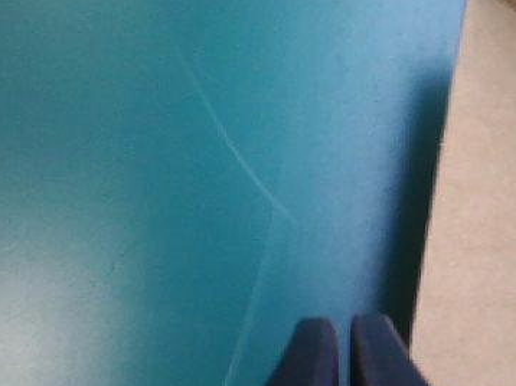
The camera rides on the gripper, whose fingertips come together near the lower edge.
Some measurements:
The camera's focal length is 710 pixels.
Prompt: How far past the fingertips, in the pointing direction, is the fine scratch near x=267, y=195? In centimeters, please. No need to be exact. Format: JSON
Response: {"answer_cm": 20}

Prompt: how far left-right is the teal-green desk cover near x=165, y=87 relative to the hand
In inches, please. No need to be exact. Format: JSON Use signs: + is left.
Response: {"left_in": 3}

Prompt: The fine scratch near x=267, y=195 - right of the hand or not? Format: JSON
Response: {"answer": false}

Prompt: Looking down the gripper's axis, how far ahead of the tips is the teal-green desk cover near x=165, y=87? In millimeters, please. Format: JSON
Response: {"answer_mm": 226}

